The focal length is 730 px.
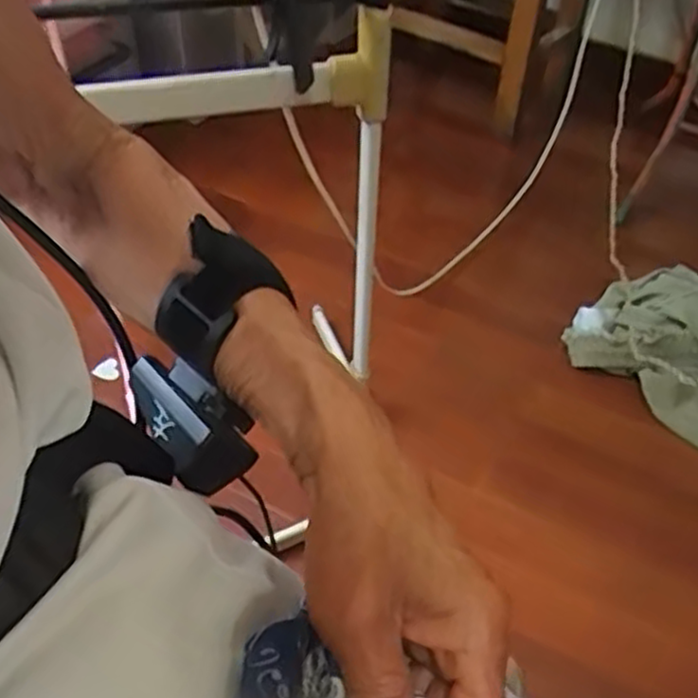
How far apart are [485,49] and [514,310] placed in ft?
1.59

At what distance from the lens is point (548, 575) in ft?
2.46

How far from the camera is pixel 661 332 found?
36.09 inches

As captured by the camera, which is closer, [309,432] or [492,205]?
[309,432]

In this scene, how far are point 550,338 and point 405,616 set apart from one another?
0.83m

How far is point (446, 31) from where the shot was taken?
129.1cm

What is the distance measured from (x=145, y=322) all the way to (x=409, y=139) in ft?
3.65

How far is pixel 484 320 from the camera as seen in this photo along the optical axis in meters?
1.04

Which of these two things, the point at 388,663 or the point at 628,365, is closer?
the point at 388,663

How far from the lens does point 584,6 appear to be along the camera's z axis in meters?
1.26

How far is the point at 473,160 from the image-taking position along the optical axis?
1315 millimetres

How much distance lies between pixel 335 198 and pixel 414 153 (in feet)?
2.12

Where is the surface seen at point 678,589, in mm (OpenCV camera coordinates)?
(350, 254, 735)

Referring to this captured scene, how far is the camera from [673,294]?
0.94m

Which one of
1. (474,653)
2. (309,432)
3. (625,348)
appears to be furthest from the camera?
(625,348)

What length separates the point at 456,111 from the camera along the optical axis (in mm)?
1330

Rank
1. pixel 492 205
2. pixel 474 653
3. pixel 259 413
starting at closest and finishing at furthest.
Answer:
pixel 474 653 < pixel 259 413 < pixel 492 205

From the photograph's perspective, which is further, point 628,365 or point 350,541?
point 628,365

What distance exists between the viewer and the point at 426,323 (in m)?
1.06

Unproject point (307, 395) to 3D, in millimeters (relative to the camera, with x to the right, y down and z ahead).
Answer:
(-15, 17, 268)

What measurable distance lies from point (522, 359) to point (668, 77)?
58.5 cm

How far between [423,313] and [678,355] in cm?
34.8

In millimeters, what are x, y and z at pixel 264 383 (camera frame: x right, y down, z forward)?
(-32, 14, 282)
